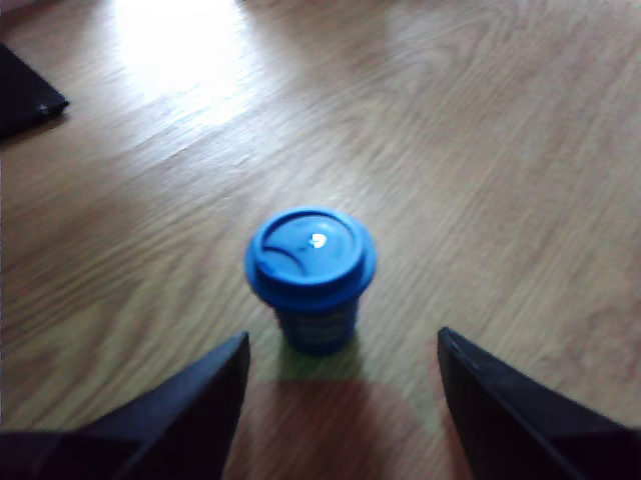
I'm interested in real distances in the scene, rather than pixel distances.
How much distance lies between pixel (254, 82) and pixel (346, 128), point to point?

Somewhere around 2.8 inches.

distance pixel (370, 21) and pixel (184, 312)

About 9.6 inches.

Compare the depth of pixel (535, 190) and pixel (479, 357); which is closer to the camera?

Pixel (479, 357), it seems.

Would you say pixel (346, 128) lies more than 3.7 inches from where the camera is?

yes

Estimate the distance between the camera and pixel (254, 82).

Close to 10.4 inches.

